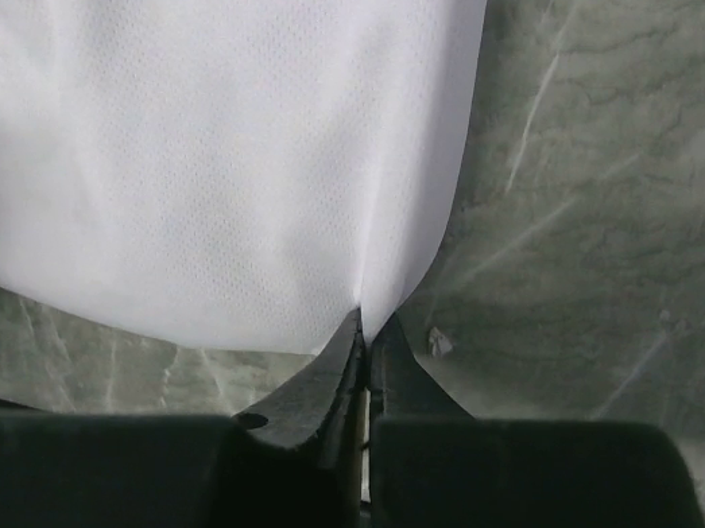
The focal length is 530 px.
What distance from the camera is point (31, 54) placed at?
0.156 metres

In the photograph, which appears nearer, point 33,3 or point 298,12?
point 298,12

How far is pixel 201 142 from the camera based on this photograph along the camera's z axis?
5.81 inches

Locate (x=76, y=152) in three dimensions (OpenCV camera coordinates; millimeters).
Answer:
(-83, -33, 164)

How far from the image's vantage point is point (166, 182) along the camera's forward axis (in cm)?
15.6

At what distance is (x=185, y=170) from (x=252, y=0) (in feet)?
0.167

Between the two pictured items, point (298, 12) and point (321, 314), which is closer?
point (298, 12)

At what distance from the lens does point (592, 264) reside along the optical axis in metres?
0.121

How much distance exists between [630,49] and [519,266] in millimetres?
53

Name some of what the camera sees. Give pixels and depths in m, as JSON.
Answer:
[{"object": "white fabric", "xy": [221, 142], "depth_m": 0.145}]

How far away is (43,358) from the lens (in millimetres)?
231

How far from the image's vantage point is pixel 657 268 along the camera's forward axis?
115mm

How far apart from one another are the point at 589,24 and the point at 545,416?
0.329 feet

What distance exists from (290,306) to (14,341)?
148mm

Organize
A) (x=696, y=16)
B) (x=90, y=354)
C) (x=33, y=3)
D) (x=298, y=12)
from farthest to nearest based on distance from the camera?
(x=90, y=354)
(x=33, y=3)
(x=298, y=12)
(x=696, y=16)

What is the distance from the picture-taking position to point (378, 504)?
0.102 feet

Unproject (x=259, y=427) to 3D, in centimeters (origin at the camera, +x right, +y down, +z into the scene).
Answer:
(-1.2, 2.2, 7.2)

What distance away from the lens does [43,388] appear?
242 mm
